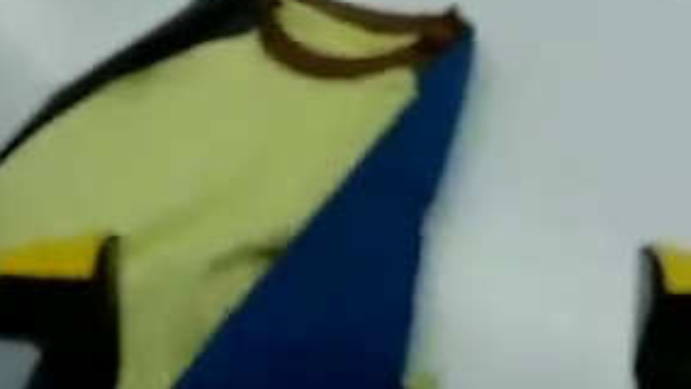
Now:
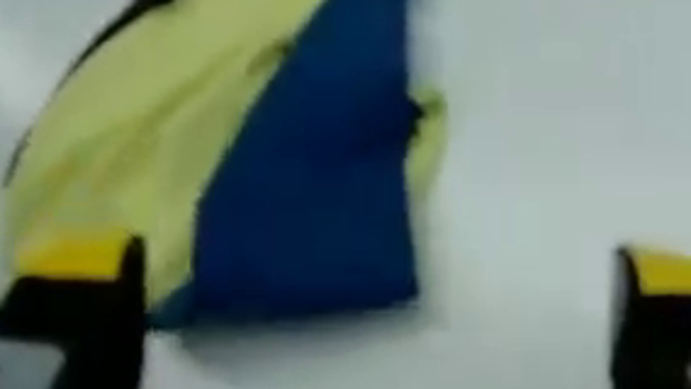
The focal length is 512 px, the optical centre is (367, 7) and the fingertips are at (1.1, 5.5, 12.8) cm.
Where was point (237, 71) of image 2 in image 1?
[203, 246]
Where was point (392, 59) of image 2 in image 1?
[401, 297]
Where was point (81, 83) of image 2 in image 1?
[23, 166]
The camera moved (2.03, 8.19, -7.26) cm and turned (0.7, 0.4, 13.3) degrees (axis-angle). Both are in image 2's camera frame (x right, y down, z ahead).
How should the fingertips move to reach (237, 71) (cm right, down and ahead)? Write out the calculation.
Same point in image 1: (203, 246)
Lens distortion: too large to triangulate
Estimated depth ~ 27.1 cm
Right of the camera ~ -7.1 cm
Down from the camera ~ 3.5 cm
From the fingertips = (right, down, depth) - fingertips = (-7.1, 3.5, 27.1) - (1.1, 5.5, 12.8) = (-8.2, -2.0, 14.3) cm
Between the fingers? no
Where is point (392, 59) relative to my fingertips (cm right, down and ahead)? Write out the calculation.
Same point in image 1: (401, 297)
Lens distortion: too large to triangulate
Estimated depth ~ 22.0 cm
Right of the camera = (x - centre x) * depth / focal length = (392 - 367) * 22.0 / 512 = 1.1 cm
Down from the camera = (y - centre y) * depth / focal length = (59 - 7) * 22.0 / 512 = 2.2 cm
From the fingertips = (right, down, depth) - fingertips = (1.1, 2.2, 22.0) - (1.1, 5.5, 12.8) = (0.0, -3.3, 9.2) cm
Between the fingers? no
